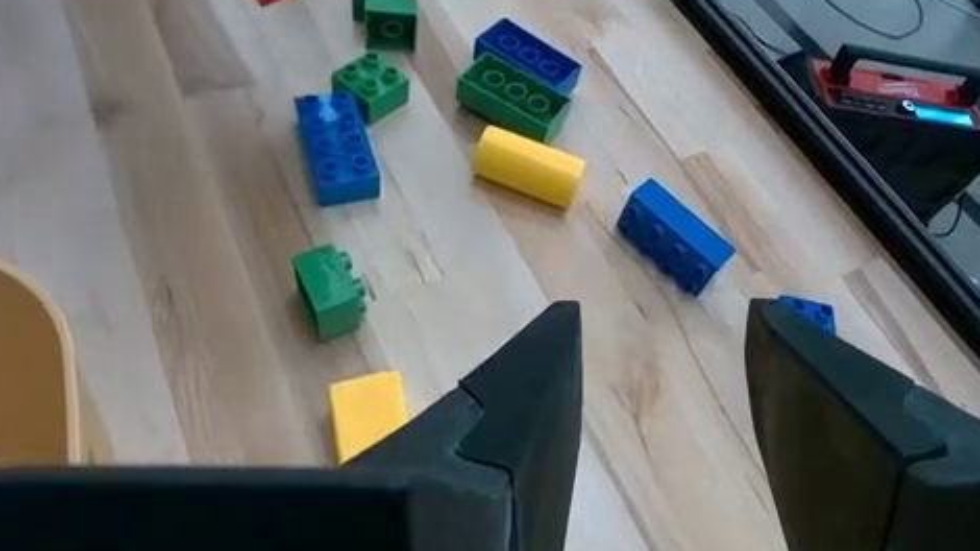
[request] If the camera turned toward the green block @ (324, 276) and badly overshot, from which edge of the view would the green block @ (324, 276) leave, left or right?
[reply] Right.
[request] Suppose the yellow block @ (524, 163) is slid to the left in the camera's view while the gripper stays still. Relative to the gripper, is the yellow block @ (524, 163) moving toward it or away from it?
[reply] Away from it.
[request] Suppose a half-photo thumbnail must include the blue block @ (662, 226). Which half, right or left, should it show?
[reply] Right.
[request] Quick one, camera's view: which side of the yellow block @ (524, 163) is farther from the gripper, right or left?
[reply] Left.
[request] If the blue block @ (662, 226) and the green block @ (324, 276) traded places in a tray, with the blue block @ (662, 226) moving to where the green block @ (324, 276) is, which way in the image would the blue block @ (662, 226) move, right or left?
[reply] Left.
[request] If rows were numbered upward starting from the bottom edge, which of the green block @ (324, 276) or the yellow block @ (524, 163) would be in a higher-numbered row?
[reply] The yellow block.
